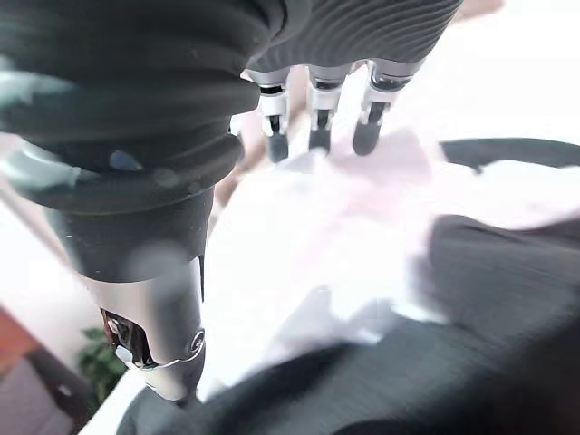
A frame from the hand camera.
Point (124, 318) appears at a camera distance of 3 in.
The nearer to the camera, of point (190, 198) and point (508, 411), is point (190, 198).
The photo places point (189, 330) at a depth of 3 in.
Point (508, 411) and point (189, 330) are 4 in apart.
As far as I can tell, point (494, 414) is 4 in from the camera.
